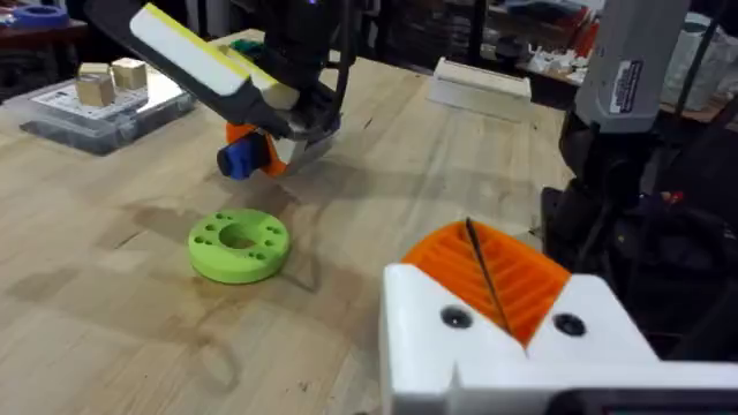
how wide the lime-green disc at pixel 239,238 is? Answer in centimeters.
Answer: 8.7 cm
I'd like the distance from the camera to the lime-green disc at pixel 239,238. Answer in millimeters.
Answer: 410 mm
